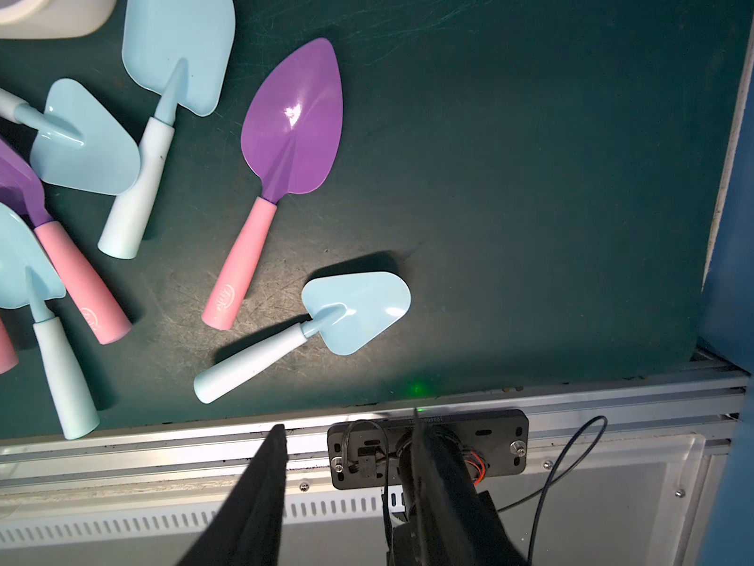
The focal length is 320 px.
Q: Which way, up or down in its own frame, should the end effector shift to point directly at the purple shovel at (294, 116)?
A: It's up in the gripper's frame.
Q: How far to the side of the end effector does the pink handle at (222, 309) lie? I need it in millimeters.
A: 96 millimeters to the left or so.
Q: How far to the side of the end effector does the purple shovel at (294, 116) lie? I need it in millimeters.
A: 39 millimeters to the left or so.
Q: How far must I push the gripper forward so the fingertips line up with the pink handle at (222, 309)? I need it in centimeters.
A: 14.5 centimeters from the fingertips.
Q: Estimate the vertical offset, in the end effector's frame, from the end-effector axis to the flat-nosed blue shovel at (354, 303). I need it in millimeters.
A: The gripper should go 58 millimeters down.
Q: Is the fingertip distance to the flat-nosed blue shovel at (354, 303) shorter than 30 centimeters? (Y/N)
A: Y.
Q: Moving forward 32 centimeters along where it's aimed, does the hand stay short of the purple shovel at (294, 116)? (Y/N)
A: N.
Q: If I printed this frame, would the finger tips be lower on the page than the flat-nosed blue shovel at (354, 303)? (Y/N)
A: Y.
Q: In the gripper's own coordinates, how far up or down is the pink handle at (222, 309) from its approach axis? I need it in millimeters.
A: Move 50 millimeters down.
